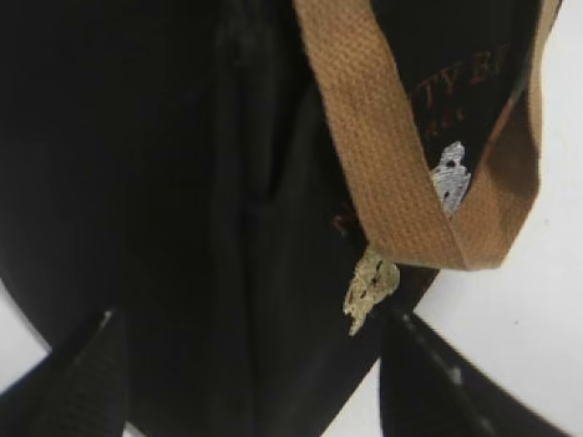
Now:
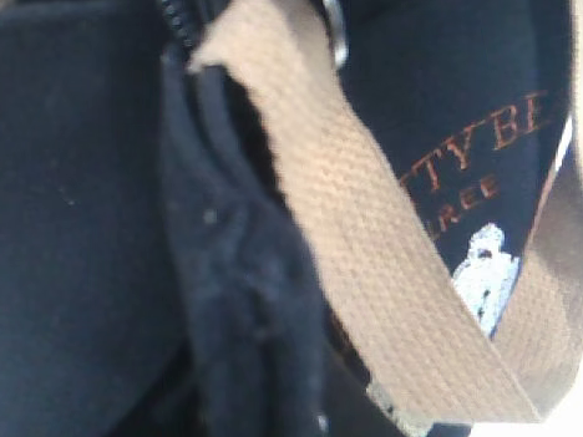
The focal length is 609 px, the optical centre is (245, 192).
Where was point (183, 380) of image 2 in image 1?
on the gripper
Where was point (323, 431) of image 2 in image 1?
on the gripper
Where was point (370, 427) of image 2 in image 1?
on the gripper
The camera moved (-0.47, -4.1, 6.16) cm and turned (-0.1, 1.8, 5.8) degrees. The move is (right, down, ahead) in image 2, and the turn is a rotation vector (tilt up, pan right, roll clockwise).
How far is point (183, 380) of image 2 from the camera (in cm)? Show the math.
Match in image 1: it moves with the camera, so can't triangulate
Depth: about 8.9 cm
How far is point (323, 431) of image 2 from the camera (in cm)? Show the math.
Match in image 1: it moves with the camera, so can't triangulate
Depth: about 7.7 cm
